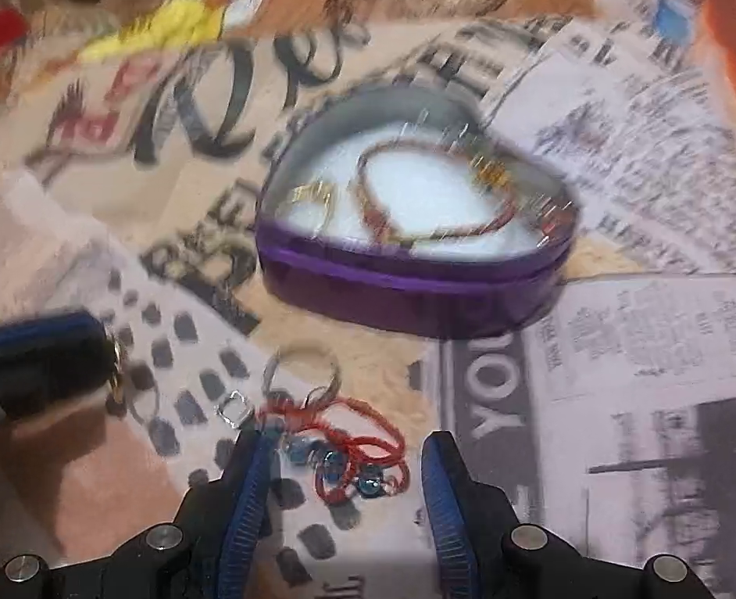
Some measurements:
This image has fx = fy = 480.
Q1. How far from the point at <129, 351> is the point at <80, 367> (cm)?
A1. Approx. 3.1 cm.

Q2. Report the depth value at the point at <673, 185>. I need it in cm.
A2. Approx. 18.4 cm.

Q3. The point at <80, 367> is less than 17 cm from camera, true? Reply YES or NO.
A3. YES.

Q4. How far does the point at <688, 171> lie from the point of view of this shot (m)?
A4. Approx. 0.188 m.

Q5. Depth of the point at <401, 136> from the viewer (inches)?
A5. Approx. 6.9 in.

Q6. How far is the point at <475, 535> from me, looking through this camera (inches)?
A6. Approx. 3.0 in.

